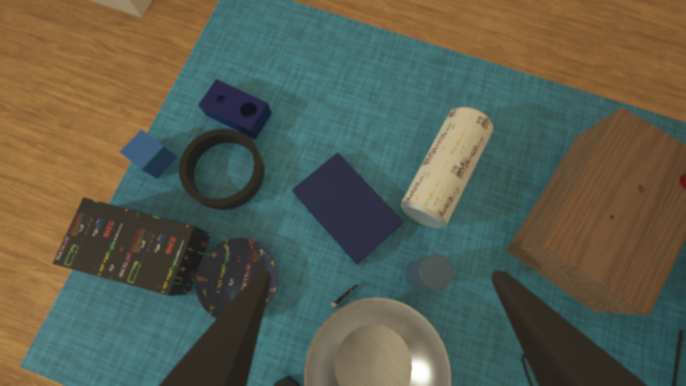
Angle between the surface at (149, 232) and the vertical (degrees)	90
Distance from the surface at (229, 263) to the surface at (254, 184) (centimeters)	9
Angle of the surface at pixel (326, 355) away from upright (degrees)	49
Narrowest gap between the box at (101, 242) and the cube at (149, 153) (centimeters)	4
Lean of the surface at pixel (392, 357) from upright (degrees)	90
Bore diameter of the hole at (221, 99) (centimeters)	1
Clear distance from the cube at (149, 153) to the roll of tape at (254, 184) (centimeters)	2
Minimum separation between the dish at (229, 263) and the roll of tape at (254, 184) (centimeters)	4
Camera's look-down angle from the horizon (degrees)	75
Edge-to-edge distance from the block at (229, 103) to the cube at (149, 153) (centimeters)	6
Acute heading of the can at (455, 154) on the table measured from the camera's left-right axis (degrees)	61
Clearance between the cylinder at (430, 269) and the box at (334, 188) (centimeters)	4
